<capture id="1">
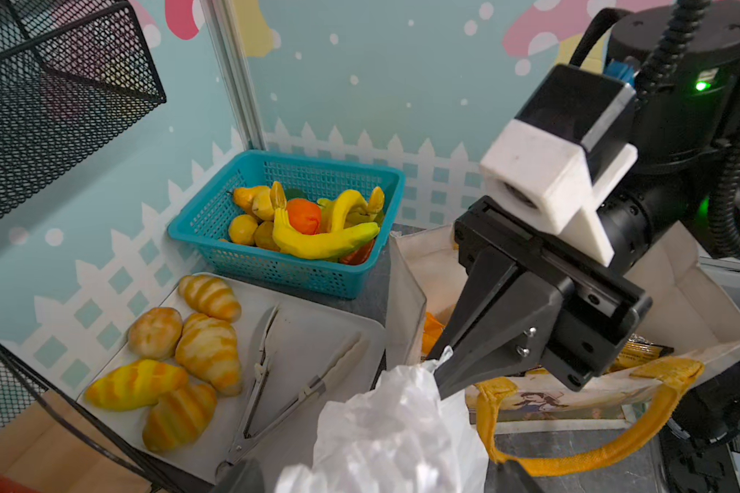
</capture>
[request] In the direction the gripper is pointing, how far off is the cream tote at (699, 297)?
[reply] Around 234 mm to go.
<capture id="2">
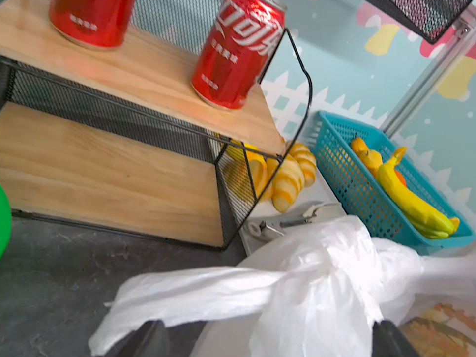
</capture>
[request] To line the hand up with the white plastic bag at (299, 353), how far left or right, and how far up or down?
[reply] 19 mm to the right and 79 mm down should do it.
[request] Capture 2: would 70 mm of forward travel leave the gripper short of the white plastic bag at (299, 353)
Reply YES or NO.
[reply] NO.
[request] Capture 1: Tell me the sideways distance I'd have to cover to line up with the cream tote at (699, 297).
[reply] Roughly 306 mm to the right.
